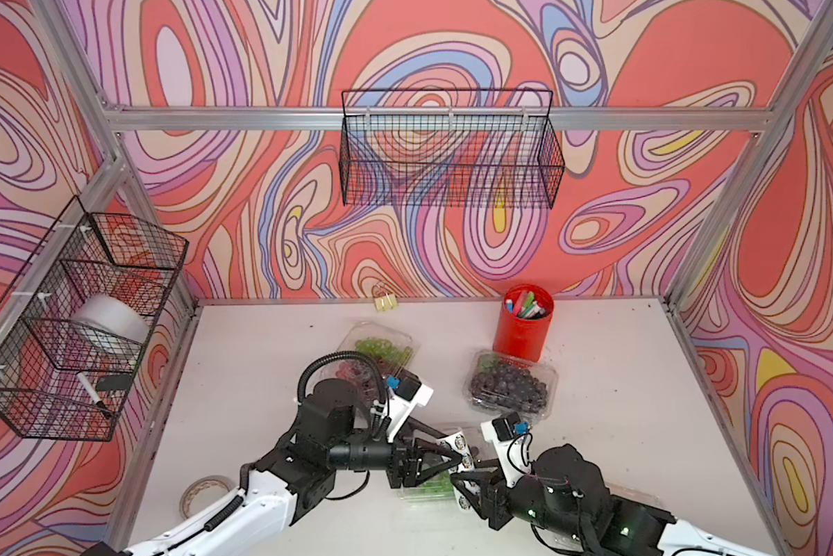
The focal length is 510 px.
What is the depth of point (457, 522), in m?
0.893
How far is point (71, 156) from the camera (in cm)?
84.6
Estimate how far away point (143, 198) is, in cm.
101.8
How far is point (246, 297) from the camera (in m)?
1.258
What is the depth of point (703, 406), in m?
1.045
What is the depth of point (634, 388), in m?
1.067
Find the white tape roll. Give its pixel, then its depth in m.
(110, 315), 0.750 m
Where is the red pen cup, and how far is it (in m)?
(525, 311), 1.069 m
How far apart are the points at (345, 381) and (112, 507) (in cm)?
61.9
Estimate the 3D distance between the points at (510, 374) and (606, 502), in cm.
43.7
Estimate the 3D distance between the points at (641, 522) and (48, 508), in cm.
85.4
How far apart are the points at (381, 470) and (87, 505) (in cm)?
57.1
